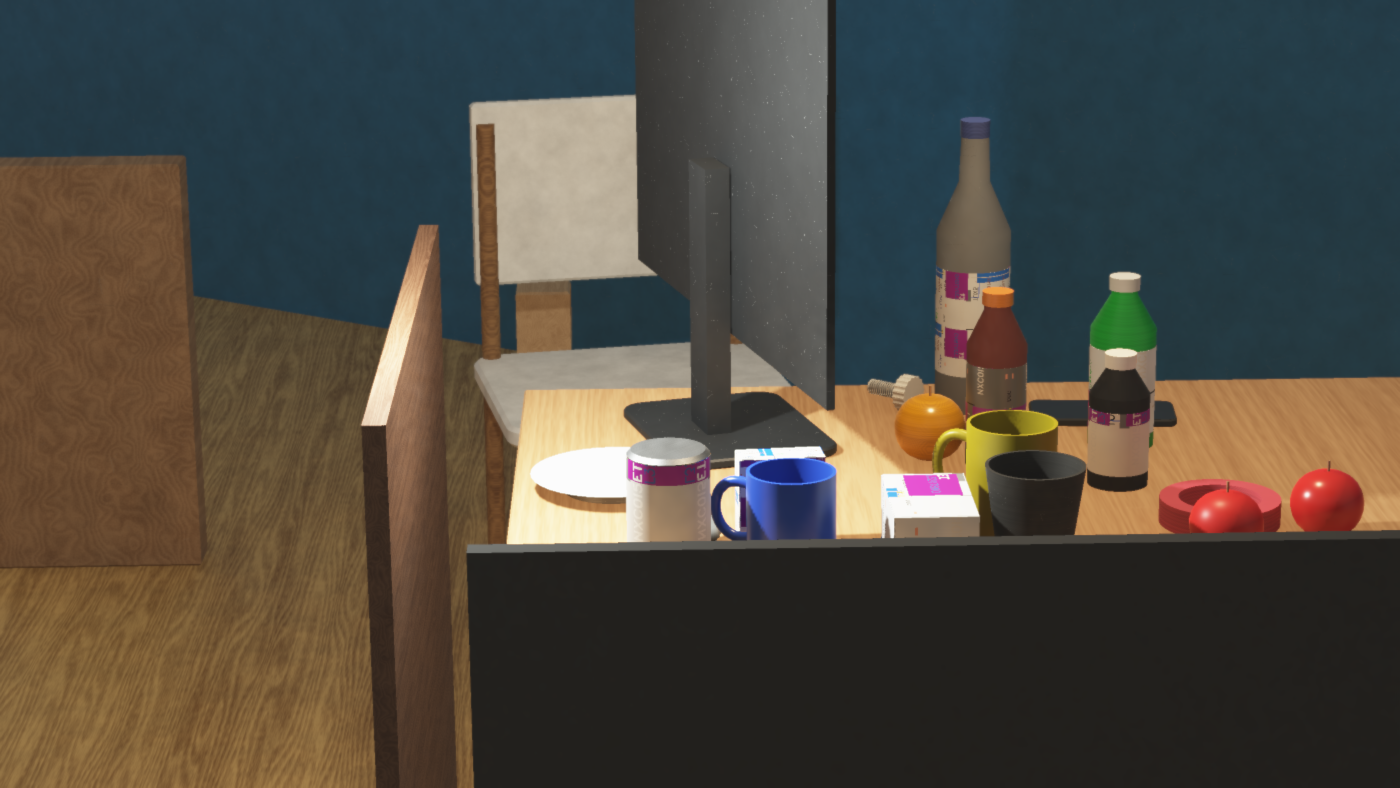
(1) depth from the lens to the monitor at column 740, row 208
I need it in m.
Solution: approx. 3.01 metres
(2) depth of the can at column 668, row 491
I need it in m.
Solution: approx. 2.68 metres
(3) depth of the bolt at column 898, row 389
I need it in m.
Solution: approx. 3.18 metres
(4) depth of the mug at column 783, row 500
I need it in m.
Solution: approx. 2.69 metres
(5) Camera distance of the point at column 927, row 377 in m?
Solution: approx. 5.95 metres
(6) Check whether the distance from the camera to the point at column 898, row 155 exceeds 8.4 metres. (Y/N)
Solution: N
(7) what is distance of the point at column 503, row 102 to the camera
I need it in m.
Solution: approx. 4.61 metres
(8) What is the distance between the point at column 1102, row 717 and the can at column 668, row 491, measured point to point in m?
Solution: approx. 0.47 metres
